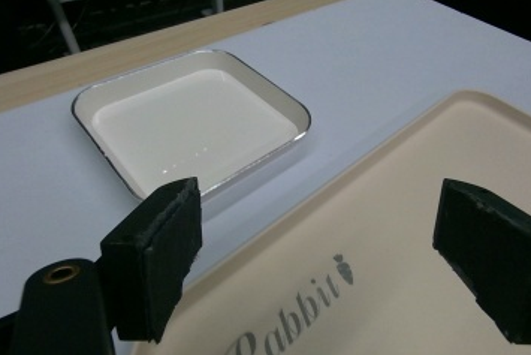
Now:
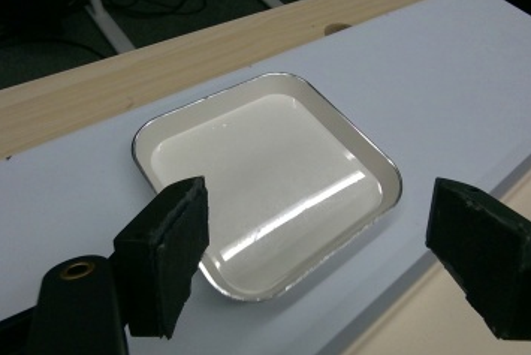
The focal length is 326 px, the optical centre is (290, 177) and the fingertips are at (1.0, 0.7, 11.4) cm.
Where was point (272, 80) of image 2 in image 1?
[203, 56]
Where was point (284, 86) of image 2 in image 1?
[214, 61]
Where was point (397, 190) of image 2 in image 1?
[306, 123]
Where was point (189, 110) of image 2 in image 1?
[125, 80]
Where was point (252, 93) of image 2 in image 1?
[184, 68]
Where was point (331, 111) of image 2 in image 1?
[253, 75]
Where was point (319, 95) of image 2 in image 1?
[243, 64]
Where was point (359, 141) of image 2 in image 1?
[276, 94]
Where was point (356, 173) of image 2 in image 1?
[275, 119]
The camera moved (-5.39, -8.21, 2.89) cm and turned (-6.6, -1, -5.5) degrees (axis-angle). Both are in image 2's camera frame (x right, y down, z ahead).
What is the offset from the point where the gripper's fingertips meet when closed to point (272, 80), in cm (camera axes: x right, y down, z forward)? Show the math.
Match in image 1: (203, 56)
Lens distortion: small
Corrected for the turn = (203, 56) rotated by (6.6, 1, 5.5) degrees = (219, 4)
Disparity in y = 4 - 80 = -76 px
Pixels from centre = 4 - 177 = -173 px
Depth = (focal length * move down - pixels from centre * move ahead) / disparity = (326 * (-8.21) - (-173) * 2.89) / (-76) = (-2676.46 - (-499.97)) / (-76) = -2176.49 / (-76) = 28.6 cm
Right of the camera = (x - centre x) * depth / focal length = (272 - 290) * 28.6 / 326 = -1.6 cm
Down from the camera = (y - centre y) * depth / focal length = (80 - 177) * 28.6 / 326 = -8.5 cm
From the fingertips = (right, down, depth) - fingertips = (-1.6, -8.5, 28.6) - (1.0, 0.7, 11.4) = (-2.6, -9.2, 17.2) cm
Would the fingertips close on that exact spot? no
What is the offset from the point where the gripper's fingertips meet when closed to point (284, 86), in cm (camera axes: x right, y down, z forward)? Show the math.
Match in image 1: (214, 61)
Lens distortion: small
Corrected for the turn = (214, 61) rotated by (6.6, 1, 5.5) degrees = (230, 10)
Disparity in y = 10 - 86 = -76 px
Pixels from centre = 10 - 177 = -167 px
Depth = (focal length * move down - pixels from centre * move ahead) / disparity = (326 * (-8.21) - (-167) * 2.89) / (-76) = (-2676.46 - (-482.63)) / (-76) = -2193.83 / (-76) = 28.9 cm
Right of the camera = (x - centre x) * depth / focal length = (284 - 290) * 28.9 / 326 = -0.5 cm
Down from the camera = (y - centre y) * depth / focal length = (86 - 177) * 28.9 / 326 = -8.1 cm
From the fingertips = (right, down, depth) - fingertips = (-0.5, -8.1, 28.9) - (1.0, 0.7, 11.4) = (-1.5, -8.8, 17.5) cm
Would the fingertips close on that exact spot? no
